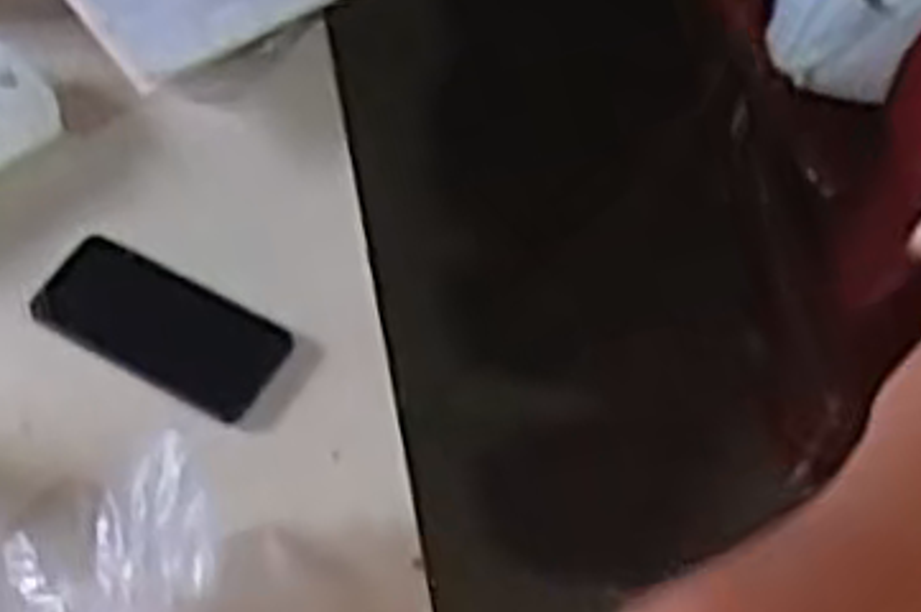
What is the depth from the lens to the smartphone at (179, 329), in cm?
101.9
